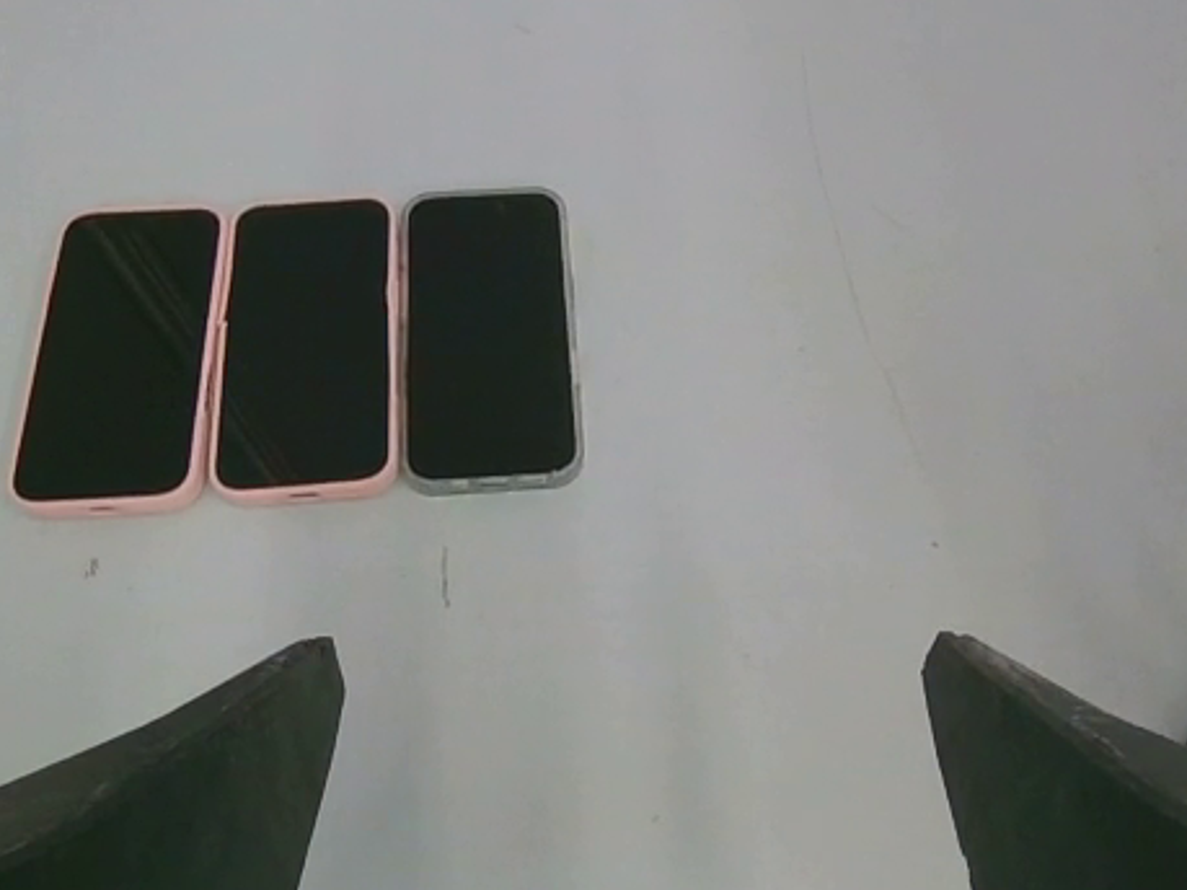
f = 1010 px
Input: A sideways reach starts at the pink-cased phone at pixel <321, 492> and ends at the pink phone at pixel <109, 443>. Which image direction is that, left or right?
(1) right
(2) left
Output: 2
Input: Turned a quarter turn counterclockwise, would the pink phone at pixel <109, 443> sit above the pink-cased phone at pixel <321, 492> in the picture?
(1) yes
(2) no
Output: 2
